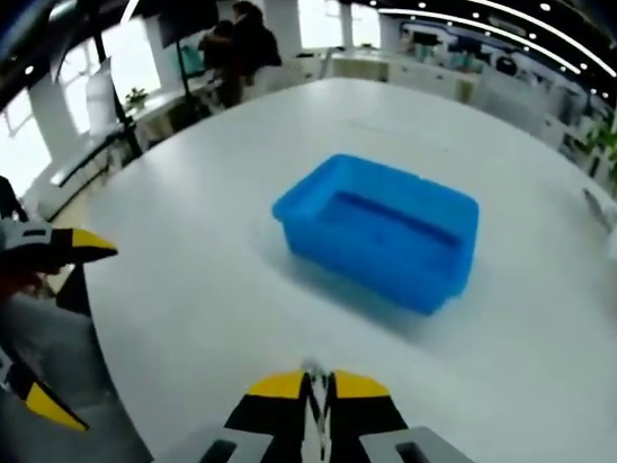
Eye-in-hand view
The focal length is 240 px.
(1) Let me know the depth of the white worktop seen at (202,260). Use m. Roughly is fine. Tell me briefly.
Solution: Close to 0.25 m.
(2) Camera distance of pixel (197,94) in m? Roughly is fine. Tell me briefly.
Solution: Estimated at 1.68 m.
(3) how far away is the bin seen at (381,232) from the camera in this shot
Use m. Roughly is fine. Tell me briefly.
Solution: 0.25 m or so.
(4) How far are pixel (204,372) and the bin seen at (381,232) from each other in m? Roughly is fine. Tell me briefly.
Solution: Roughly 0.22 m.
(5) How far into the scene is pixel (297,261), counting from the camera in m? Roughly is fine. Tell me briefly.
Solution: Around 0.23 m.
